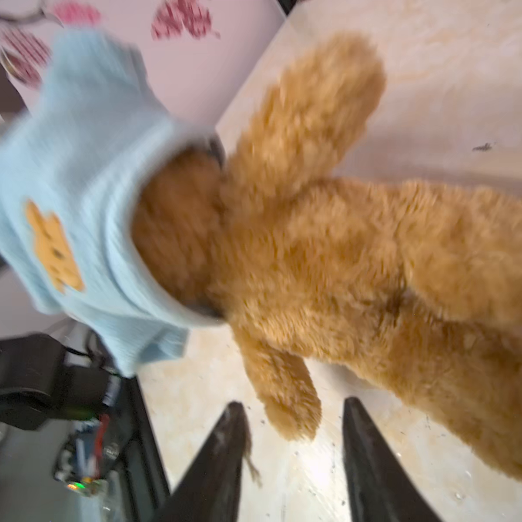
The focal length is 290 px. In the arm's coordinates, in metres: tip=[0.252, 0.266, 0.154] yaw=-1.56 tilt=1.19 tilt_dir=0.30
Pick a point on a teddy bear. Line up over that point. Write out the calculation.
Teddy bear: at (439, 287)
Spot straight below the gripper: (416, 445)
Offset right in the image ≈ 0.052 m
Offset up in the image ≈ 0.035 m
Image right, in the arm's axes = (cos(yaw), sin(yaw)) = (cos(-1.56), sin(-1.56)) = (0.011, -1.000)
Image up, in the arm's axes = (-sin(yaw), cos(yaw)) = (1.000, 0.011)
Move = offset right * image right + offset up * image up = 0.052 * (0.011, -1.000) + 0.035 * (1.000, 0.011) = (0.036, -0.052) m
Target = tip + move = (0.252, 0.266) + (0.036, -0.052) = (0.288, 0.214) m
Distance to move = sqrt(0.036^2 + (-0.052)^2) = 0.063 m
Lined up before moving (within 0.02 m)? 0.063 >= 0.02, so no
